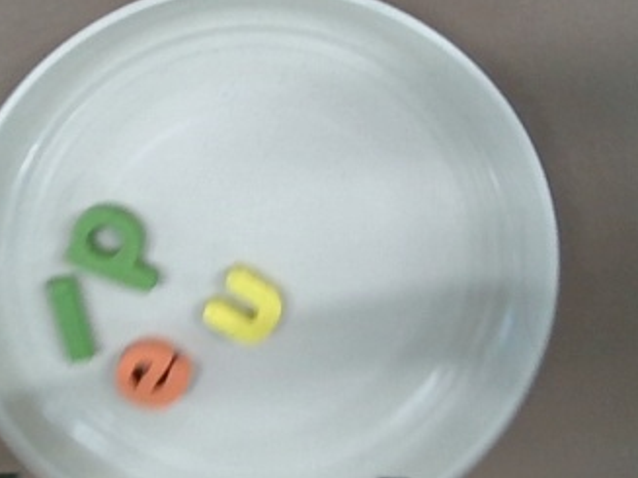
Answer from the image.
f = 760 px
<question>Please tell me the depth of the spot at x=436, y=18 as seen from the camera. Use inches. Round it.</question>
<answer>10 inches</answer>
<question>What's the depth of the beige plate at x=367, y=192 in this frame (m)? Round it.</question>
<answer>0.26 metres</answer>
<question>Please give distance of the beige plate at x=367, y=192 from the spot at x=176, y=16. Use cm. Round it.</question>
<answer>9 centimetres</answer>
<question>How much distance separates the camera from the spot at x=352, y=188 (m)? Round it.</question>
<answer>0.26 metres</answer>
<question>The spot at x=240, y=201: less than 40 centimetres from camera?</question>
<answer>yes</answer>
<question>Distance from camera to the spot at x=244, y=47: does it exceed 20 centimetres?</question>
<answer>yes</answer>
